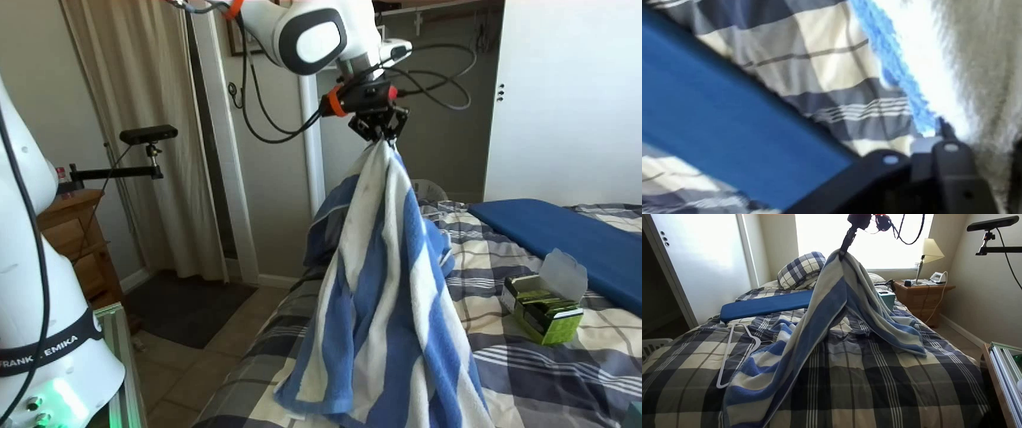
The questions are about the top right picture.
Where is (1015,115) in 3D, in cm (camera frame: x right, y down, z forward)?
(5.6, 0.3, 12.6)

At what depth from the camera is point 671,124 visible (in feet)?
3.229

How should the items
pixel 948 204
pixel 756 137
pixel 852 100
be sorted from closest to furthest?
1. pixel 948 204
2. pixel 852 100
3. pixel 756 137

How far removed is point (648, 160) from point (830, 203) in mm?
1196

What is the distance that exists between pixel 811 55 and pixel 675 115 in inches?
15.64

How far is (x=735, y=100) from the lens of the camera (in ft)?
2.846

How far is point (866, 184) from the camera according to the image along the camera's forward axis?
0.361 feet

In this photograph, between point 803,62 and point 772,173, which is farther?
point 772,173

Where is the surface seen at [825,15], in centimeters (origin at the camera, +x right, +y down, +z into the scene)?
(-0.9, -13.3, 62.3)

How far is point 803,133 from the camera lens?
913 mm

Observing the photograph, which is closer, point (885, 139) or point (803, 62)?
point (803, 62)

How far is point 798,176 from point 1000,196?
0.943 meters

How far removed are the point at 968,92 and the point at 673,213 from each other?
1.484 m

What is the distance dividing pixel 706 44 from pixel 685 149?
0.363m

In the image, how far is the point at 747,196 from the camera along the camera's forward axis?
1.223 m

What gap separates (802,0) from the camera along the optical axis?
607 mm

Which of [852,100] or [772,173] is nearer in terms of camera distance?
[852,100]

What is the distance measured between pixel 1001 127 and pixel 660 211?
1502 mm

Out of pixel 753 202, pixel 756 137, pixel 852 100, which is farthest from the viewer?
pixel 753 202

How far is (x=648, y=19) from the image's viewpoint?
0.751 m

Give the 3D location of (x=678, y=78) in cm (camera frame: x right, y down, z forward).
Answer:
(-28.2, -5.6, 84.7)

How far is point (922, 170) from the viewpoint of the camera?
0.407ft

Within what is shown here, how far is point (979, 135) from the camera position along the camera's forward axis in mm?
132
